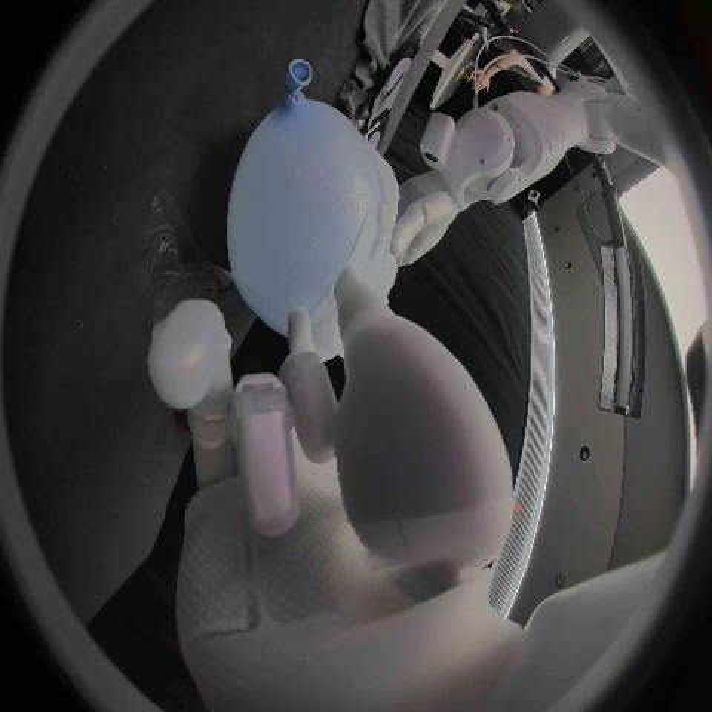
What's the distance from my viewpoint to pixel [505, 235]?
~1.503m.
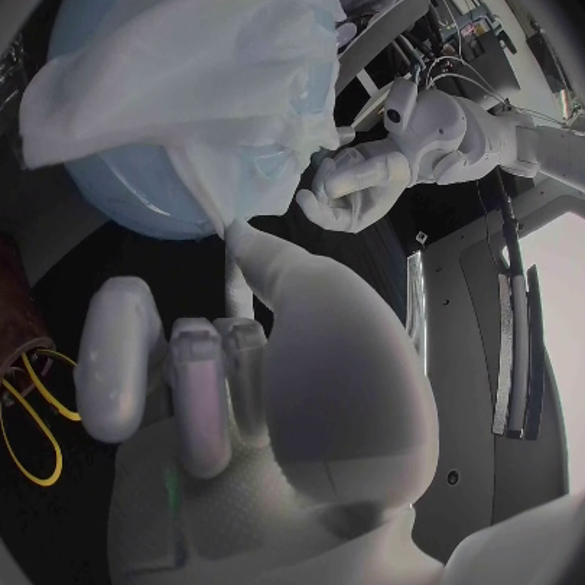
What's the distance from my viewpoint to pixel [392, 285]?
~1.848m.
